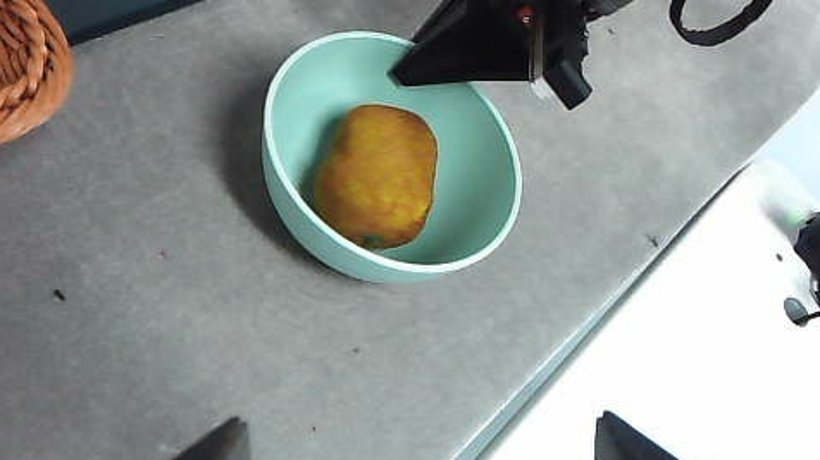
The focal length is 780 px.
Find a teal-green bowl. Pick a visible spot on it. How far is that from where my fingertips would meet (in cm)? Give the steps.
Where the fingertips would meet: at (430, 437), depth ~ 12.3 cm
Teal-green bowl: at (336, 74), depth ~ 37.4 cm
Forward = object depth - fingertip depth = 37.4 - 12.3 = 25.1 cm
Right of the fingertips ~ -4.3 cm
Down from the fingertips ~ -11.3 cm
Distance = sqrt(forward**2 + right**2 + down**2) = sqrt(25.1**2 + (-4.3)**2 + (-11.3)**2) = 27.9 cm
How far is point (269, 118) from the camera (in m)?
0.31
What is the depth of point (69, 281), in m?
0.31
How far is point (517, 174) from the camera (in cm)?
35.9
